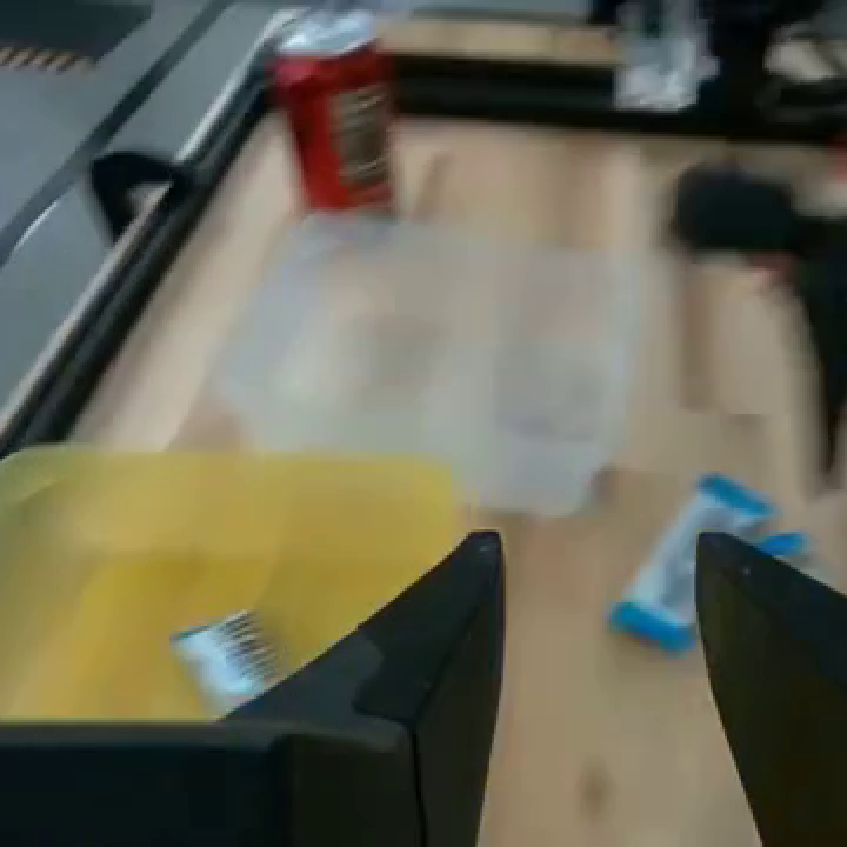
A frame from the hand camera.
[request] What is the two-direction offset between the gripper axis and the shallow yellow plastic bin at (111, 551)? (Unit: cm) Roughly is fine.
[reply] Left: 20 cm and down: 11 cm.
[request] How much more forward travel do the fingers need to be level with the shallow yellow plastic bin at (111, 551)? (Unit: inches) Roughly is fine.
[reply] Roughly 8 in.
